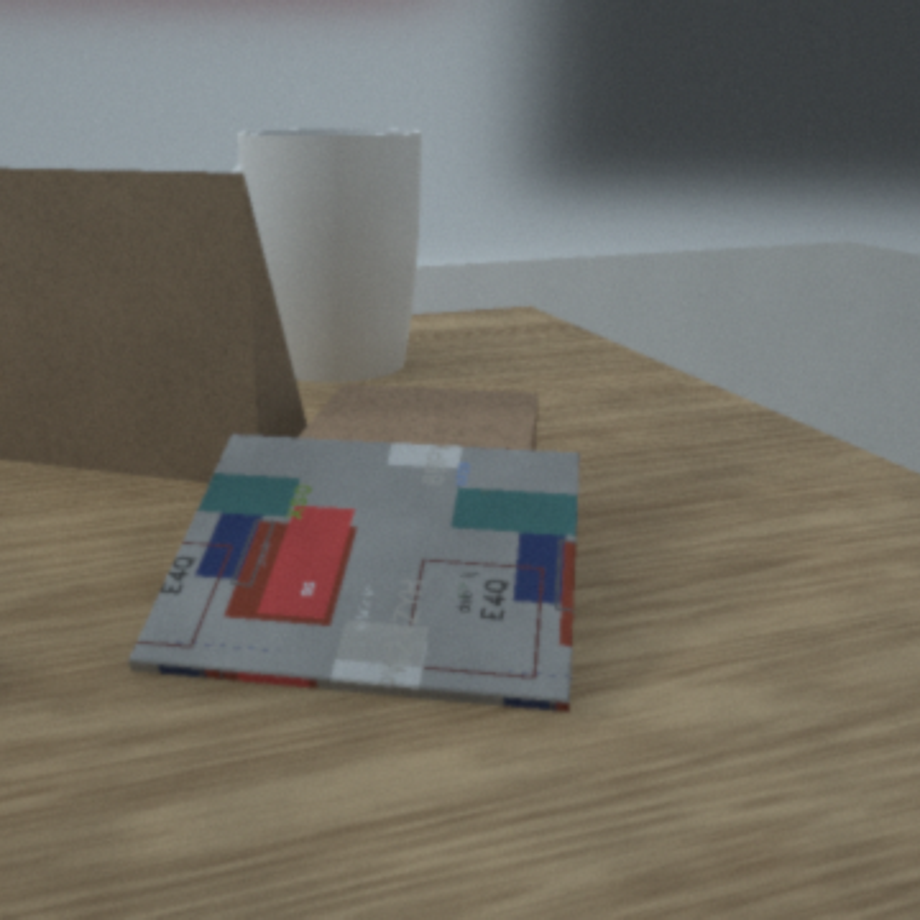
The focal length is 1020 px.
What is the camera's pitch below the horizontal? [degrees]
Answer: 20
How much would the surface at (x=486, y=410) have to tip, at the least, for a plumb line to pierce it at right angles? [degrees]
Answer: 0
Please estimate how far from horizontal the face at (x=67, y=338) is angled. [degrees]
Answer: 90
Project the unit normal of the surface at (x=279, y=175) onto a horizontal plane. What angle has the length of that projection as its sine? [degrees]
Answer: 89
